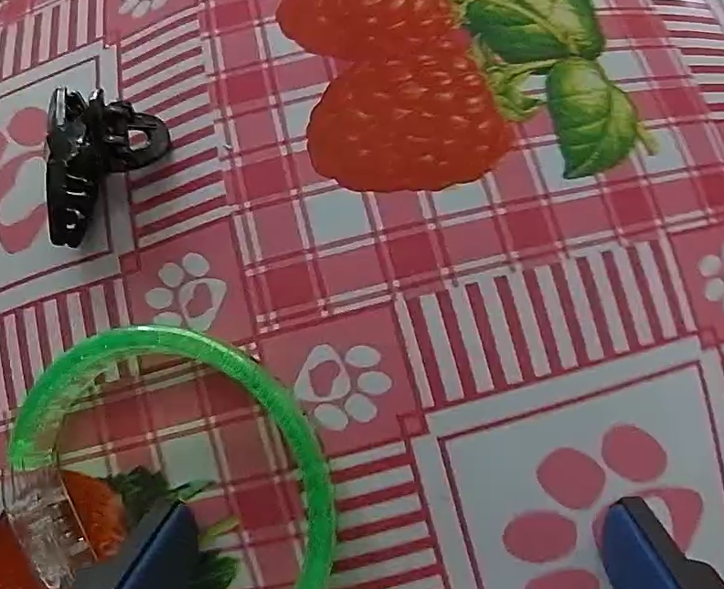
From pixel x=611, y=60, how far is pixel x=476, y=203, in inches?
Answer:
2.3 inches
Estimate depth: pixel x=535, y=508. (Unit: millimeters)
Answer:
111 millimeters
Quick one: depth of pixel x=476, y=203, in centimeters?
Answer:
12.4 centimeters
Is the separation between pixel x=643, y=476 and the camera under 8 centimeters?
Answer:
no
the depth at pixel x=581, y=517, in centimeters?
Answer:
11.0 centimeters
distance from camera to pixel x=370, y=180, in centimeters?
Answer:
12.6 centimeters
